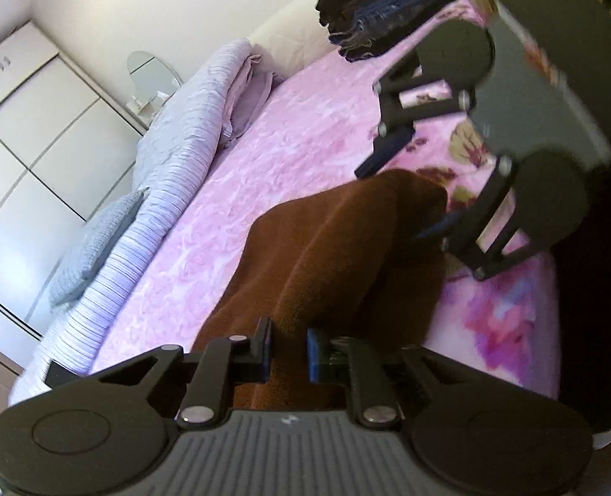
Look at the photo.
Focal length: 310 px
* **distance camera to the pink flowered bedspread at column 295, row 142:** 62 cm.
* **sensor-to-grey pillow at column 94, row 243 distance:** 75 cm.
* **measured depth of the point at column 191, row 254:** 61 cm.
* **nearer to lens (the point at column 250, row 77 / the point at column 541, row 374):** The point at column 541, row 374.
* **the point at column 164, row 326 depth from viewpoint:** 47 cm.
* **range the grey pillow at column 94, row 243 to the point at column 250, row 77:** 90 cm.
